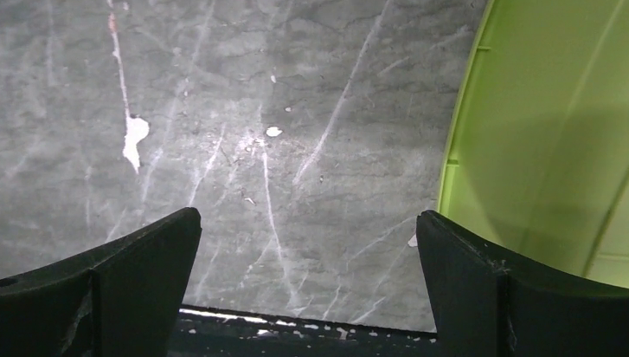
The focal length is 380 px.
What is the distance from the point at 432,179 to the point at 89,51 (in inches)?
7.81

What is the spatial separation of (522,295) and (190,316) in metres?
0.25

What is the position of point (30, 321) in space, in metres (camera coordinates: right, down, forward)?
(-0.048, 0.024, 0.065)

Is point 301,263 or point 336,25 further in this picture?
point 301,263

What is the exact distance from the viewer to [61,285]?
0.243ft

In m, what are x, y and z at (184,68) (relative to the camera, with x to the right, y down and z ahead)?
(-0.069, -0.058, 0.198)

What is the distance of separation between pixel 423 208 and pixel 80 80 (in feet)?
0.68

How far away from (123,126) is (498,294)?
0.21 metres

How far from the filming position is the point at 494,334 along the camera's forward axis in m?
0.08

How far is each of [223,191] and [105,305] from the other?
0.467 ft

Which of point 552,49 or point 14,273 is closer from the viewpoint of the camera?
point 552,49

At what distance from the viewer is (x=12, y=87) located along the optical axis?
0.21 m

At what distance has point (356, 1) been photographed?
0.17m

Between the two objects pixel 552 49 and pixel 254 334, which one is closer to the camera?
pixel 552 49

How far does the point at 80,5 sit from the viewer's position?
19.1cm

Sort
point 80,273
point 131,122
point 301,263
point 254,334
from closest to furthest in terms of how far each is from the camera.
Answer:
point 80,273
point 131,122
point 301,263
point 254,334

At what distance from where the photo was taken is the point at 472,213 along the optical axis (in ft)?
0.66

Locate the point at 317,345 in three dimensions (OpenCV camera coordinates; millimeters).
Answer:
(2, 119, 270)

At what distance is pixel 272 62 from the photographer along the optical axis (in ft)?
0.63

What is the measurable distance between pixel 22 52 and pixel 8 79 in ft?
0.07

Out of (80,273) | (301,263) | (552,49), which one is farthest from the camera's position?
(301,263)

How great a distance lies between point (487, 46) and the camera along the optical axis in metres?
0.17

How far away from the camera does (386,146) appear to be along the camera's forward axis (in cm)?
20.4
